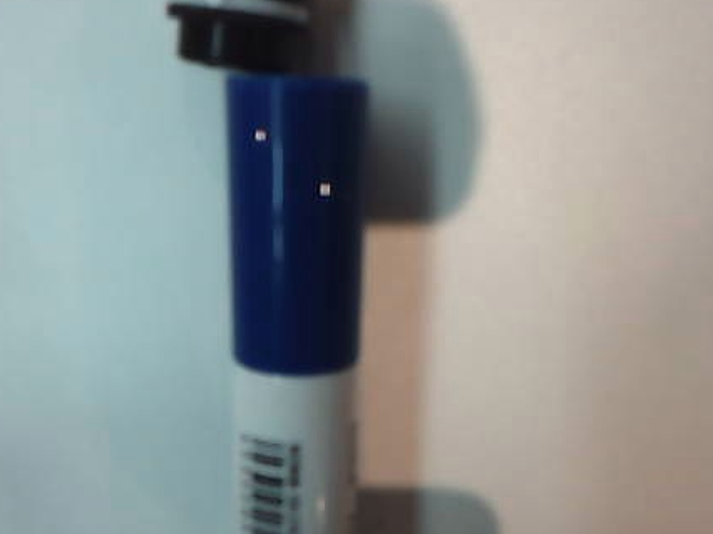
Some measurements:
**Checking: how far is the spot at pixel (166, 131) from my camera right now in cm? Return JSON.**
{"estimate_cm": 9.8}

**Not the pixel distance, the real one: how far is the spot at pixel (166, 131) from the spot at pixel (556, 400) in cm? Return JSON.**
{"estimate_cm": 6.4}

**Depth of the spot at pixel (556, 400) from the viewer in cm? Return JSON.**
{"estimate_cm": 10.5}

